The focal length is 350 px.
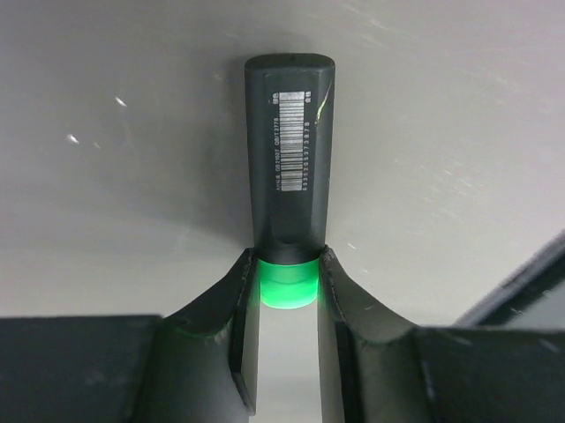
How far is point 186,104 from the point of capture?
0.11 metres

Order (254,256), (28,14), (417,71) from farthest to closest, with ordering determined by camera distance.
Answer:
(254,256)
(417,71)
(28,14)

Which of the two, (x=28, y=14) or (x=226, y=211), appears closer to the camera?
(x=28, y=14)

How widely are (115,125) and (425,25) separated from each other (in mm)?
99

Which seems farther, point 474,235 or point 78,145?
point 474,235

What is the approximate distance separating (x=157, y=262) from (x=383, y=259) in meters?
0.11

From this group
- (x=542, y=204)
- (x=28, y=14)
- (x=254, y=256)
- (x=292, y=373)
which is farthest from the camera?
(x=292, y=373)

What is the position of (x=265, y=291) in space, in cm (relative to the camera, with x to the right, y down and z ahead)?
(-0.9, 3.4, 14.6)

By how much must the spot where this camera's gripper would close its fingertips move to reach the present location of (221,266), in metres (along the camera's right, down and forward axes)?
(-0.031, 0.006, 0.010)

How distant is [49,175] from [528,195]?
0.640ft

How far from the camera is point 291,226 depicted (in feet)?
0.41

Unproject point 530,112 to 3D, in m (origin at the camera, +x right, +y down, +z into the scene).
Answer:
(0.090, -0.037, 0.126)

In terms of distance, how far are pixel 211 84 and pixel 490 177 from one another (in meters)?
0.12

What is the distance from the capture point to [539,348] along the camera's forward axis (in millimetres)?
31

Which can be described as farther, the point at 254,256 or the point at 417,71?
the point at 254,256

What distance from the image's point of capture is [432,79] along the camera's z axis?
0.11 meters

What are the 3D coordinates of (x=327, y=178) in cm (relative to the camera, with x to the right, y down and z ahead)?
(1.4, -1.2, 11.8)

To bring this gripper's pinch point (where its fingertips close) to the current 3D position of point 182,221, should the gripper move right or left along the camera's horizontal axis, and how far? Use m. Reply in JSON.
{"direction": "left", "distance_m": 0.043}

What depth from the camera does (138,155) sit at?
11.6 centimetres

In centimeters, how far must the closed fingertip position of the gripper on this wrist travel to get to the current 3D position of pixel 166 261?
5.4

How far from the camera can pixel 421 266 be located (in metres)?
0.18

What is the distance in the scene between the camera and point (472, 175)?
0.14 meters

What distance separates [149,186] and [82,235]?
0.04 metres

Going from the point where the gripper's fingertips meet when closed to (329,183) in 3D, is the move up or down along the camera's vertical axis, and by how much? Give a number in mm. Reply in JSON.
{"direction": "up", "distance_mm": 30}

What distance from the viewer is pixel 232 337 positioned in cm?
7.3

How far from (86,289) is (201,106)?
0.11m

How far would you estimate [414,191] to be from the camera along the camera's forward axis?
0.14 m
